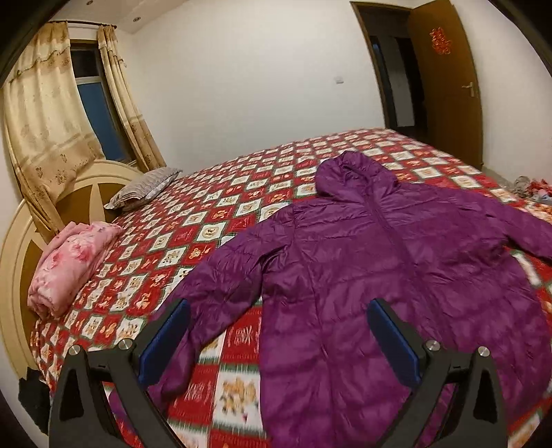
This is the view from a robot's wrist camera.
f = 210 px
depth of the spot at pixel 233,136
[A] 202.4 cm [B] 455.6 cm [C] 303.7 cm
[A] 202.4 cm
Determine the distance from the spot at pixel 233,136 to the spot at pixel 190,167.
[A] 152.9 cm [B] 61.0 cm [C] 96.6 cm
[B] 61.0 cm
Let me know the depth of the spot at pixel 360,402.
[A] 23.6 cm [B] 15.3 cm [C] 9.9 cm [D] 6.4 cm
[B] 15.3 cm
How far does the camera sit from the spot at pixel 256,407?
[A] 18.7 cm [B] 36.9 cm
[A] 18.7 cm
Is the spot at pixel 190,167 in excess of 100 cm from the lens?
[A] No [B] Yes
[B] Yes
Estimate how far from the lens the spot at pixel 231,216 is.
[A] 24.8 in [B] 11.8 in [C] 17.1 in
[A] 24.8 in
